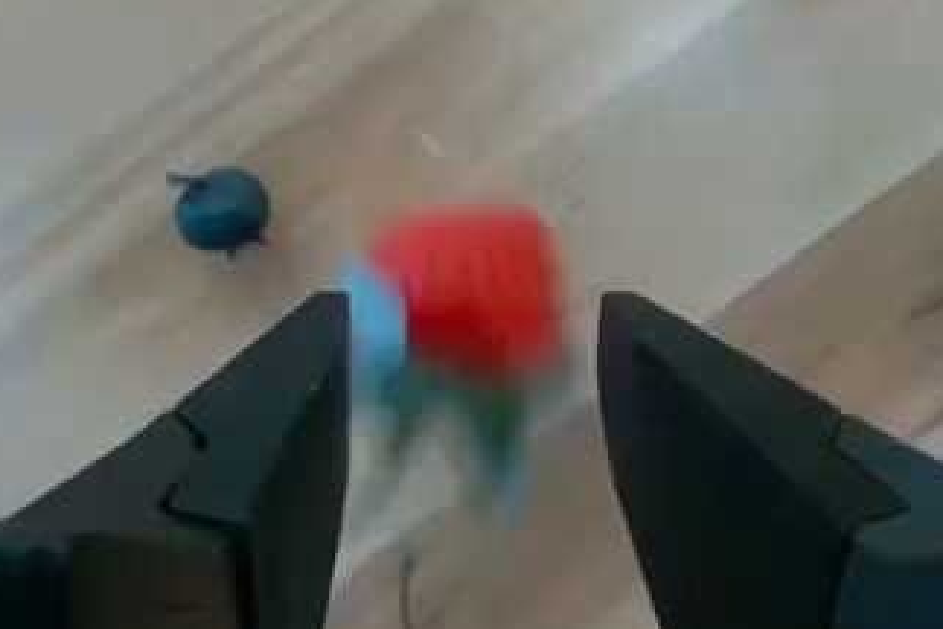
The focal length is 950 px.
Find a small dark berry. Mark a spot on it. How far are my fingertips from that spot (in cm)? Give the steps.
Where the fingertips would meet: pixel (493, 342), depth ≈ 11.0 cm
Small dark berry: pixel (225, 211), depth ≈ 15.1 cm
Forward = object depth - fingertip depth = 15.1 - 11.0 = 4.1 cm
Right of the fingertips ≈ -3.9 cm
Down from the fingertips ≈ -1.4 cm
Straight-line distance = √(forward² + right² + down²) = √(4.1² + (-3.9)² + (-1.4)²) = 5.8 cm
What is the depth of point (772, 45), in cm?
16.9
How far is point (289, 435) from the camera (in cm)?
7.1
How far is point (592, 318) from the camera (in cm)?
16.9
